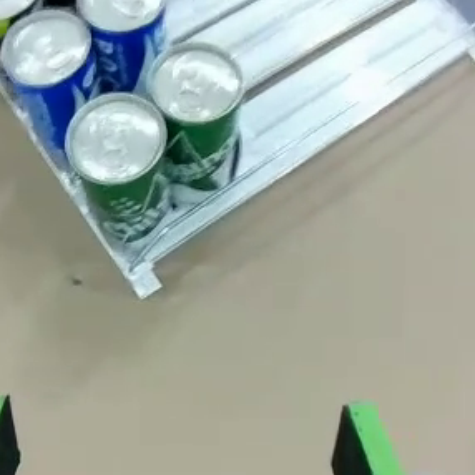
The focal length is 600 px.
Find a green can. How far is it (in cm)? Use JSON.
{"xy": [117, 137], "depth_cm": 30.6}
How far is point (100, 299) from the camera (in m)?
0.429
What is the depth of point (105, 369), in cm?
41.6
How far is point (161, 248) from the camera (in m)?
0.429
